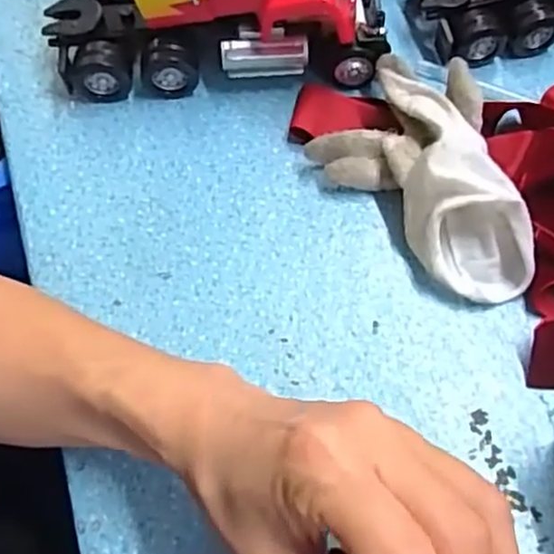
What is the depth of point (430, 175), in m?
0.353
